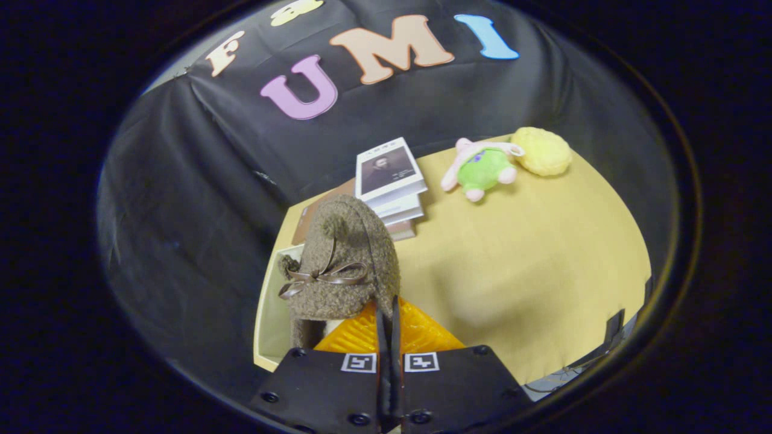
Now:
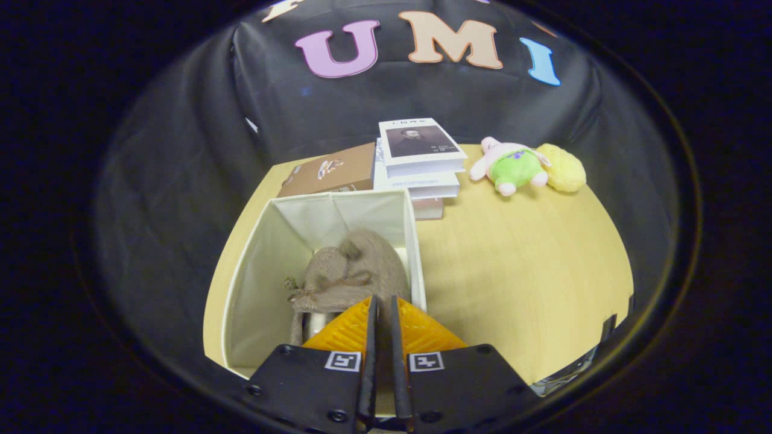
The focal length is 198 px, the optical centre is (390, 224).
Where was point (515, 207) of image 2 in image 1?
[490, 208]
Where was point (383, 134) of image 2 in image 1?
[359, 168]
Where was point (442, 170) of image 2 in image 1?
[405, 195]
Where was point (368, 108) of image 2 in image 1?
[352, 138]
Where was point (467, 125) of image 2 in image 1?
[445, 128]
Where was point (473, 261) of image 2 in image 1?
[443, 271]
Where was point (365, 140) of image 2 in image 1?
hidden
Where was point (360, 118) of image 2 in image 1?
[350, 148]
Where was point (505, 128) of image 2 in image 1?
[481, 122]
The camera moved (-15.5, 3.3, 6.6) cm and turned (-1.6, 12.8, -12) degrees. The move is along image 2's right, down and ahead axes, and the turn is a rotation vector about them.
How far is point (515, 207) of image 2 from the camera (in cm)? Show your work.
In image 1: (490, 208)
Lens distortion: too large to triangulate
Depth ≈ 40.1 cm
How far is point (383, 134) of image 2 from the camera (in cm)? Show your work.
In image 1: (359, 168)
Lens distortion: too large to triangulate
Depth ≈ 46.7 cm
